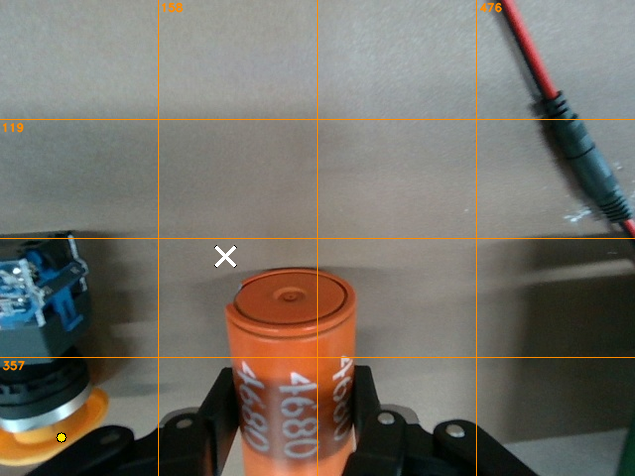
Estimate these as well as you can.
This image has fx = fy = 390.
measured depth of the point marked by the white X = 151 millimetres
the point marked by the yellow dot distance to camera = 142 millimetres
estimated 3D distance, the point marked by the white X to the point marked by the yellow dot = 90 millimetres
